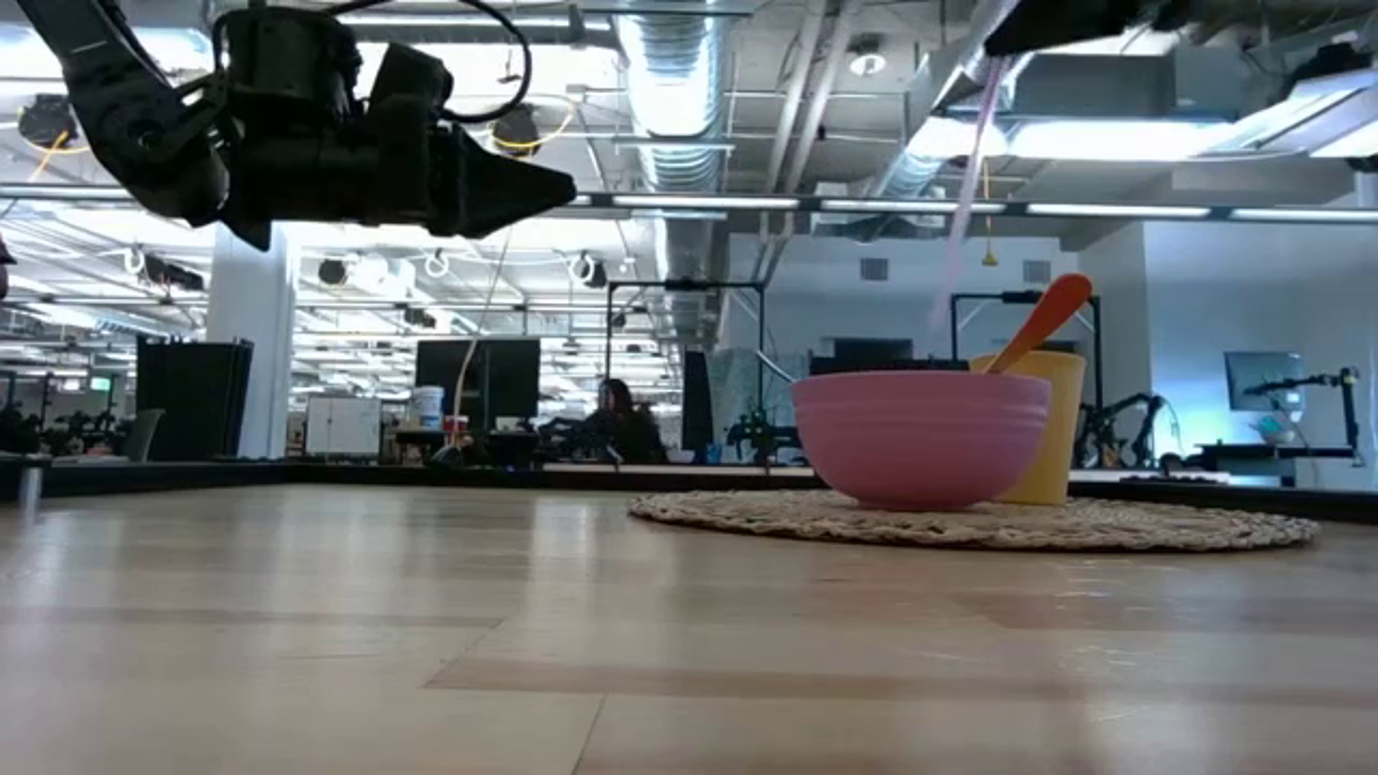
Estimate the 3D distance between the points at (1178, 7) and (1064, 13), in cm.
13.3
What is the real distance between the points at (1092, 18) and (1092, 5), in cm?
7.8
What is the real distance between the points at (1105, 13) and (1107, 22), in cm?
0.6
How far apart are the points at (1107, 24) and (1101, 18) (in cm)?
0.6
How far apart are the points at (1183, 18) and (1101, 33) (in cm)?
6.7
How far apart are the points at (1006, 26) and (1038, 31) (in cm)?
2.7
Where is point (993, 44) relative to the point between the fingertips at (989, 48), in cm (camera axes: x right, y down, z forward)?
-0.1, 0.1, -0.9
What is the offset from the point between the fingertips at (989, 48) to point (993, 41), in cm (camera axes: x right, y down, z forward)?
-0.1, 0.0, -0.9
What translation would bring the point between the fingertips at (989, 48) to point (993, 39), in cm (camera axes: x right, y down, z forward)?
-0.1, -0.1, -1.0
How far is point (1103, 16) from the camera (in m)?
0.437
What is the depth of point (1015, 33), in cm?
46.2
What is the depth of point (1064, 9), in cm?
37.0
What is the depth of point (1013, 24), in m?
0.462
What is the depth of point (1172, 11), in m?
0.447
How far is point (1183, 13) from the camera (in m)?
0.448
